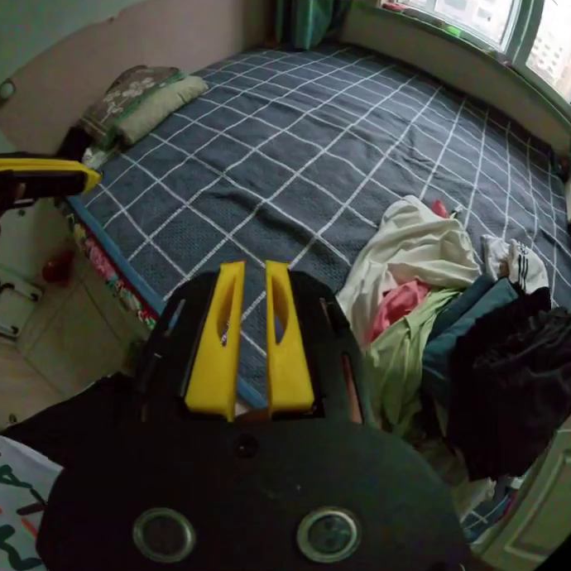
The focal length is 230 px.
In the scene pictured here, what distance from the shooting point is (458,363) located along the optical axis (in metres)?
0.310

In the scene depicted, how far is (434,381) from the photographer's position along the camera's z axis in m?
0.323

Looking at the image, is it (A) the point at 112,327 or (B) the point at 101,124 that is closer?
(B) the point at 101,124

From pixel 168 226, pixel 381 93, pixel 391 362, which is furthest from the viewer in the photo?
pixel 381 93

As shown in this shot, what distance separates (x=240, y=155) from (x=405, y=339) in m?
0.693

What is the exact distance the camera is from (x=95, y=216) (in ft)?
1.920

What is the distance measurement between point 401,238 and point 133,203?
2.601 ft

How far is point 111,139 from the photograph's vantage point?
660 mm

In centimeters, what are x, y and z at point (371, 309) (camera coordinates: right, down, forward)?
(17.4, 5.0, 45.6)

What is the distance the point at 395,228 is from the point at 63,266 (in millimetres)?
1642

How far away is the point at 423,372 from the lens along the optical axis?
341 millimetres

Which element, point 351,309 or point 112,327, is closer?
point 351,309

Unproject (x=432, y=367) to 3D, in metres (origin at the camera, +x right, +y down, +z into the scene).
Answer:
(0.243, 0.137, 0.332)

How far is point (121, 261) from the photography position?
0.540 m

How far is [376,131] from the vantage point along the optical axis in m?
0.738

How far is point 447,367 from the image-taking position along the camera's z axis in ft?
1.044

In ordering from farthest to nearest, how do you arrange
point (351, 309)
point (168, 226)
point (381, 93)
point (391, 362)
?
1. point (381, 93)
2. point (168, 226)
3. point (351, 309)
4. point (391, 362)

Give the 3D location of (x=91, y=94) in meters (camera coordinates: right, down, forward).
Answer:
(-0.916, -0.909, 0.614)

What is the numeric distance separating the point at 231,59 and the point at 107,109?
2.934 ft

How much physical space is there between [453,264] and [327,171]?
1.473 ft

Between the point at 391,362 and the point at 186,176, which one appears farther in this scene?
the point at 186,176

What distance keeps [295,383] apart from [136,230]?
2.272ft

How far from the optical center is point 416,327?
1.280ft
